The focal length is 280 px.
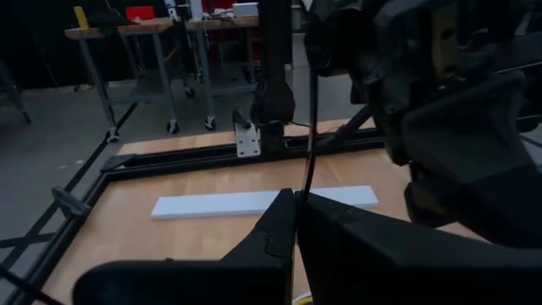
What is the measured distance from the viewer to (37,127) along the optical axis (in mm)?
3051

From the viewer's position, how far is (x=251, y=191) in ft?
1.738

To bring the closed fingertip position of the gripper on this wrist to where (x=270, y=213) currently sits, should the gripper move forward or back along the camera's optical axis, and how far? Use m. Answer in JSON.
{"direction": "back", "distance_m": 0.028}

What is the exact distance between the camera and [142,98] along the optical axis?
9.007ft

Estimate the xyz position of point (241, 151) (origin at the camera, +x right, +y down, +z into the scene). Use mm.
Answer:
(-70, -8, 626)

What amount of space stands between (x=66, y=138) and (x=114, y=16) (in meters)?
1.341

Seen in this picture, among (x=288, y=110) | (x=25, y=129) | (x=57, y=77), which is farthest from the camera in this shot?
(x=57, y=77)

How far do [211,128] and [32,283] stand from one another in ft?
8.123

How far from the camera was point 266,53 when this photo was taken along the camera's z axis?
489 mm

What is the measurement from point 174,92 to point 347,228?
13.137ft

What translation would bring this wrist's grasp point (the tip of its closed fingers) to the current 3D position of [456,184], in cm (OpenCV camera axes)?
(8.3, -0.4, 2.8)

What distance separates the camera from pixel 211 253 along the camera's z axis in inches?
16.06

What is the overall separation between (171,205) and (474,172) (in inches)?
18.49

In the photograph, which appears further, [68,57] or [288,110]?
[68,57]

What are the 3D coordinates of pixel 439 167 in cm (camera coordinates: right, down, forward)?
(8.8, 0.7, 14.4)

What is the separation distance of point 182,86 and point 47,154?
181.3cm

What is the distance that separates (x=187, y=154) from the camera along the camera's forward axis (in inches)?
25.02

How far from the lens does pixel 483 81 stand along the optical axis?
14.0 centimetres

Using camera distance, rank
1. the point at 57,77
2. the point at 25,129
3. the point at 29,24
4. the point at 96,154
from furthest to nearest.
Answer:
1. the point at 57,77
2. the point at 29,24
3. the point at 25,129
4. the point at 96,154

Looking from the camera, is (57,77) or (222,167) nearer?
(222,167)

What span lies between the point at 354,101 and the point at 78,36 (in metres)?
2.697

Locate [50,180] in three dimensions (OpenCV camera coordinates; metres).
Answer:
(-1.742, 0.197, 2.123)

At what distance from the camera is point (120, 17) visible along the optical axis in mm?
2314

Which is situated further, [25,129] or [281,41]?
[25,129]

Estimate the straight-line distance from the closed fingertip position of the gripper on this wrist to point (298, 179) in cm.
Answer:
45.3

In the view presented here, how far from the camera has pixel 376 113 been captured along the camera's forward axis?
21.8 centimetres

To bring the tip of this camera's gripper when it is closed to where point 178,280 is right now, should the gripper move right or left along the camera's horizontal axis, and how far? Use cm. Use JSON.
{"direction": "left", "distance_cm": 2.2}
